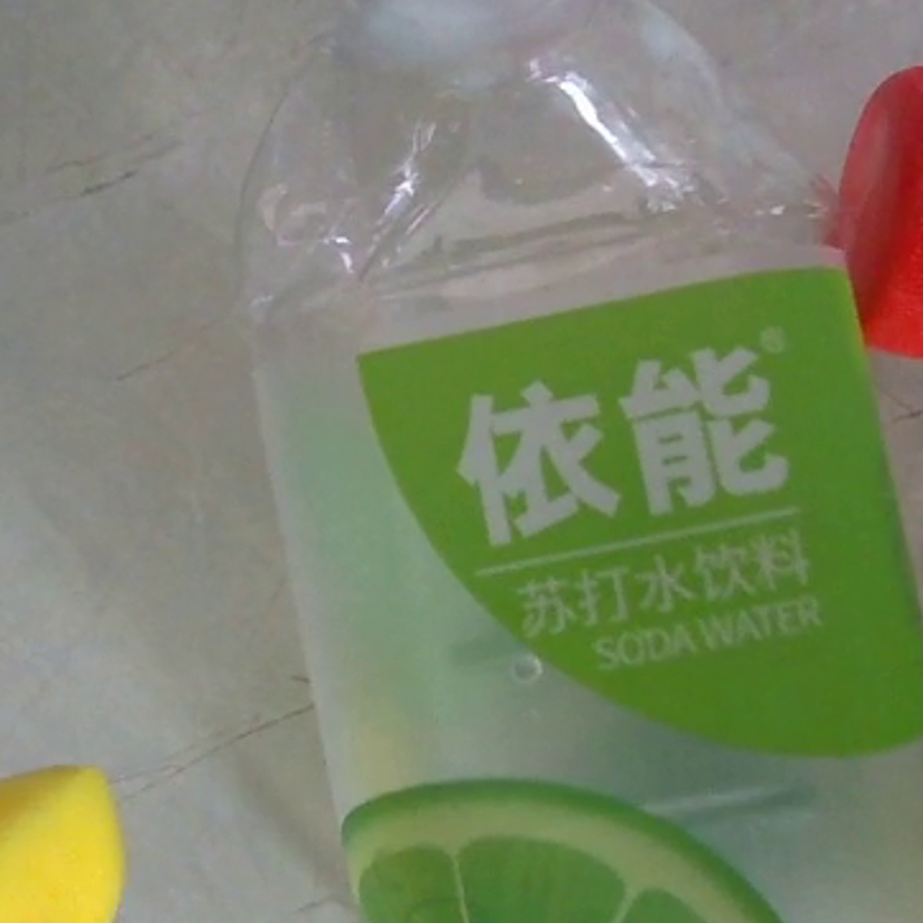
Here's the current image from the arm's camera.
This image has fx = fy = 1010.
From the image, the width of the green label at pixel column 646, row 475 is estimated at 3.8 cm.
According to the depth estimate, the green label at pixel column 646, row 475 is 8.1 cm from the camera.
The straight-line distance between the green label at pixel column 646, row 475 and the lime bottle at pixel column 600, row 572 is 0.9 cm.
